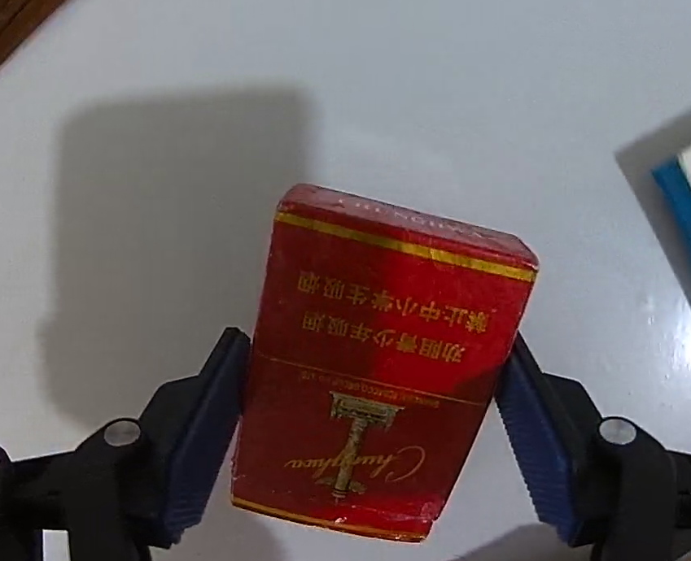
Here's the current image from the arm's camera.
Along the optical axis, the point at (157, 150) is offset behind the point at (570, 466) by 9.5cm.
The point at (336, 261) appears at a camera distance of 9.6cm.
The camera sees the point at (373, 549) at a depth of 15.3cm.
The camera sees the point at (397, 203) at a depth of 14.7cm.
